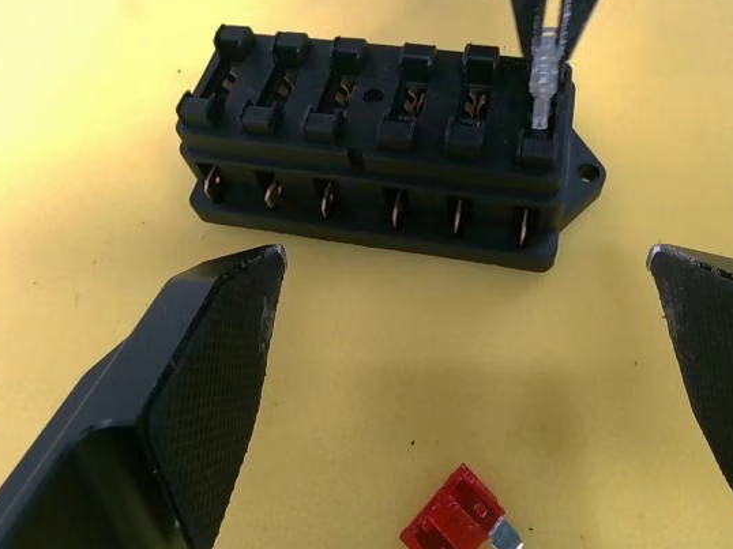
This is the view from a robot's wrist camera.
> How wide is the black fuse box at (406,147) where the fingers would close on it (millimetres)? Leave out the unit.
52
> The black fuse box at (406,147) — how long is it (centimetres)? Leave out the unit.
11
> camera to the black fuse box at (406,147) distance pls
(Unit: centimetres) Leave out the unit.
12
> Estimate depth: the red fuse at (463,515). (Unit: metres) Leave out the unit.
0.11
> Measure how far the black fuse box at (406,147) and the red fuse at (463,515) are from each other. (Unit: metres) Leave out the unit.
0.08
